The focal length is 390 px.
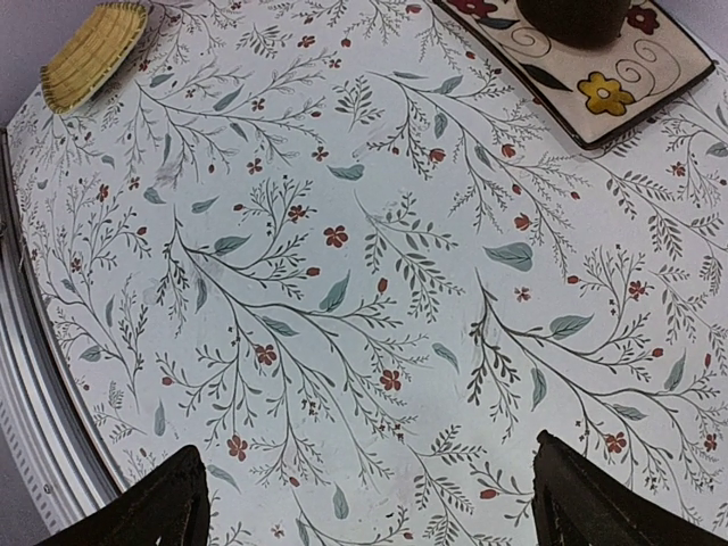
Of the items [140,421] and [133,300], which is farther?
[133,300]

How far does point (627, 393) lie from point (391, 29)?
13.73 inches

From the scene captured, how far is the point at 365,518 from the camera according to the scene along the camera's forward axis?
22.5 centimetres

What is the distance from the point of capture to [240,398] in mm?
257

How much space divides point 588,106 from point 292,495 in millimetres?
359

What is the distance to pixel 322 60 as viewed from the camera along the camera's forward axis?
0.307m

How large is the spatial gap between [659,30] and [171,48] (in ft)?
1.689

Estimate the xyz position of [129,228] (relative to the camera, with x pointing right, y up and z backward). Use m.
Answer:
(-0.215, 0.039, -0.307)

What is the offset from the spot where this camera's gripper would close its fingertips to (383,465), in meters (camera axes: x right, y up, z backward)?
(0.010, -0.075, -0.138)

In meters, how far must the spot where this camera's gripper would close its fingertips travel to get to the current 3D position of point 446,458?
0.157

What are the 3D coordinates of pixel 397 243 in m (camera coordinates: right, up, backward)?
(0.021, 0.018, -0.261)

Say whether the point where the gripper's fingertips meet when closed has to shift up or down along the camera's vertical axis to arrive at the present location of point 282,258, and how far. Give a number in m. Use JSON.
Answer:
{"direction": "up", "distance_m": 0.061}

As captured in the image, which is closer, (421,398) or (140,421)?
(421,398)

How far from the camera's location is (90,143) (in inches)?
13.62

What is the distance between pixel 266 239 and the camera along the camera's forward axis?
0.278 metres

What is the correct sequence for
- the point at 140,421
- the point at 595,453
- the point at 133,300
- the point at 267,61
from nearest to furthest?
the point at 595,453 < the point at 140,421 < the point at 133,300 < the point at 267,61

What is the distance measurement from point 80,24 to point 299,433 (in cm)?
69.5

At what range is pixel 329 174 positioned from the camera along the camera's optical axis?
0.920 feet

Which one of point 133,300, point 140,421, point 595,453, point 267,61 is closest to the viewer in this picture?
point 595,453

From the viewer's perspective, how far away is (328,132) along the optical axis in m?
0.289

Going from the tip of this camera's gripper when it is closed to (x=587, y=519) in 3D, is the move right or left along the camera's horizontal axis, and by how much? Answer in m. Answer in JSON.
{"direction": "right", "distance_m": 0.049}

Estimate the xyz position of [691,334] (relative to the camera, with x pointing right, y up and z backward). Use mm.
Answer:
(235, -47, -209)

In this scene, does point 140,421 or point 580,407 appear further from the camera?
point 140,421

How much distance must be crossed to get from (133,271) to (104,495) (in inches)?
8.45

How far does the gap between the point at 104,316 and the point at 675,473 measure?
481 mm

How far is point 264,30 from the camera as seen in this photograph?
330mm

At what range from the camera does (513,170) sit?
0.257 metres
